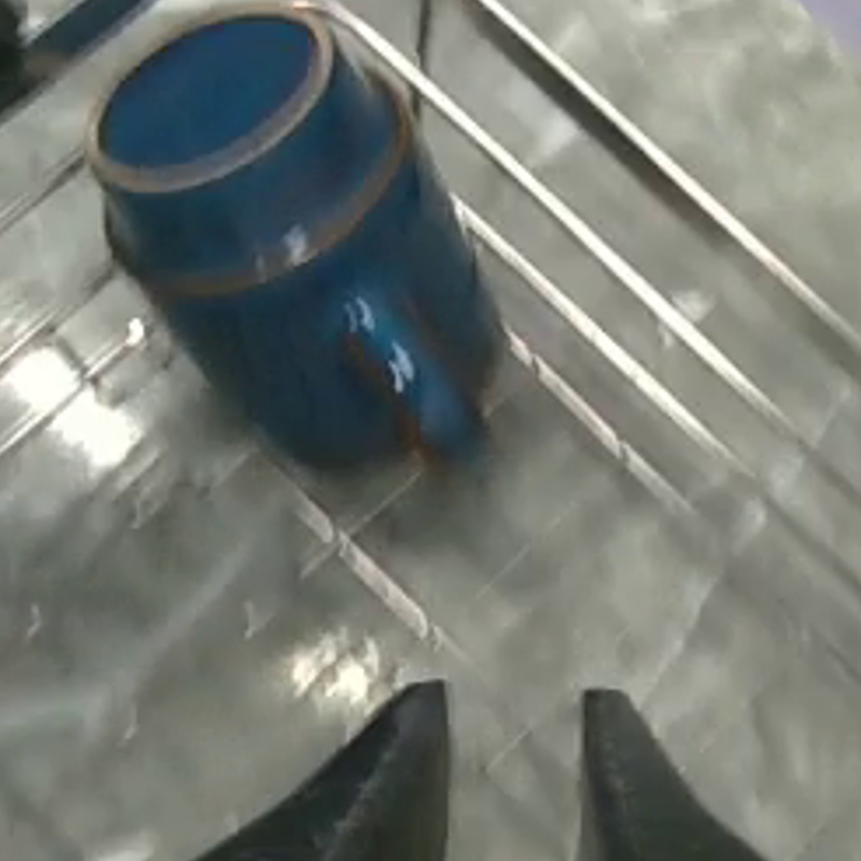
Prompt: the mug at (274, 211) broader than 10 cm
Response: Nope.

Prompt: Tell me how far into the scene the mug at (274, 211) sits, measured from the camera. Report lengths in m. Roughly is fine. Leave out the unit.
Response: 0.24

